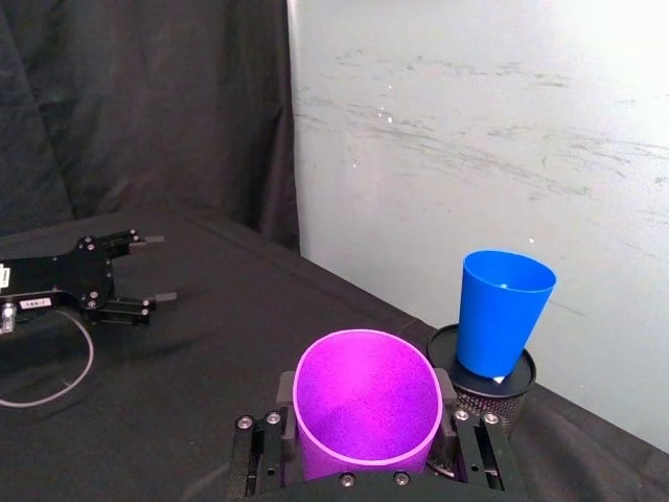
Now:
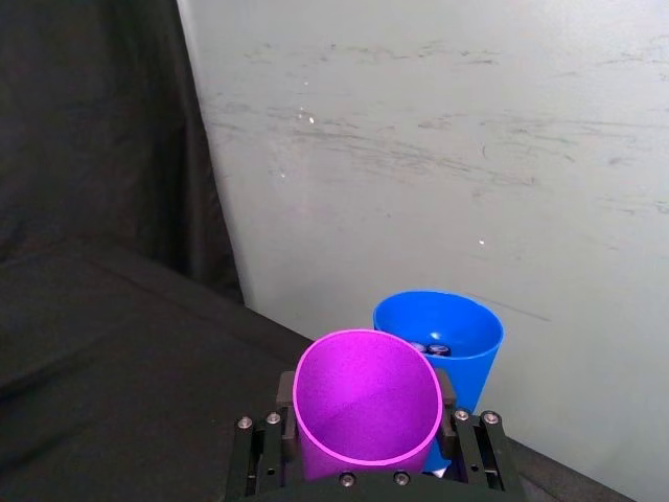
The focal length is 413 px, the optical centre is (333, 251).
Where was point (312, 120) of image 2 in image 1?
[390, 120]
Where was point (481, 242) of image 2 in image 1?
[531, 240]
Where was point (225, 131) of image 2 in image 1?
[306, 121]
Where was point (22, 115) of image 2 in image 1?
[152, 91]
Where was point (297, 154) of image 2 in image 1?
[371, 148]
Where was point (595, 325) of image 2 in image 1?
[625, 322]
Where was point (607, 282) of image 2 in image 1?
[641, 285]
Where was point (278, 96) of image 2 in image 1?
[362, 96]
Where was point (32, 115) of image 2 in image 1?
[159, 92]
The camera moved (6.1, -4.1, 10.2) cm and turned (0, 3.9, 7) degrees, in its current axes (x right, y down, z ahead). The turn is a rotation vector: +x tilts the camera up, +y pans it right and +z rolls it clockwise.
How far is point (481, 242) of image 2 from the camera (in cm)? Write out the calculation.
Match in image 1: (531, 240)
Lens distortion: small
Corrected for the turn = (531, 240) rotated by (0, -3.9, -7) degrees = (495, 219)
Disparity in y = 219 - 242 = -23 px
Pixels from centre = 219 - 251 = -32 px
Depth = (focal length · move down - pixels from centre · move ahead) / disparity = (413 · (-4.1) - (-32) · 10.2) / (-23) = (-1693.3 - (-326.4)) / (-23) = -1366.9 / (-23) = 59.4 cm
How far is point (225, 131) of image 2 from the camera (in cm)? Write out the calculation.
Match in image 1: (306, 121)
Lens distortion: small
Corrected for the turn = (306, 121) rotated by (0, -3.9, -7) degrees = (262, 126)
Disparity in x = 262 - 225 = 37 px
Pixels from centre = 262 - 333 = -71 px
Depth = (focal length · move right - pixels from centre · move ahead) / disparity = (413 · 6.1 - (-71) · 10.2) / 37 = (2519.3 - (-724.2)) / 37 = 3243.5 / 37 = 87.7 cm
